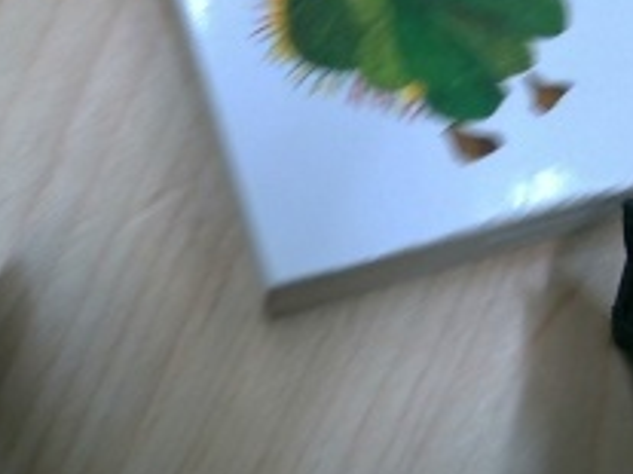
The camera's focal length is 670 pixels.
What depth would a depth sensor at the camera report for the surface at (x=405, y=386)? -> 96 mm.
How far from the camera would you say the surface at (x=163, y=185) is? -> 103 mm.
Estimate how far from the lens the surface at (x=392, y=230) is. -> 92 mm.
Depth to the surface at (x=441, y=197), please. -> 94 mm.
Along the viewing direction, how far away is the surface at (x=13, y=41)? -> 110 mm.
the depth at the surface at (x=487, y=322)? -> 101 mm.
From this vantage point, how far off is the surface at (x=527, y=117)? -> 99 mm.
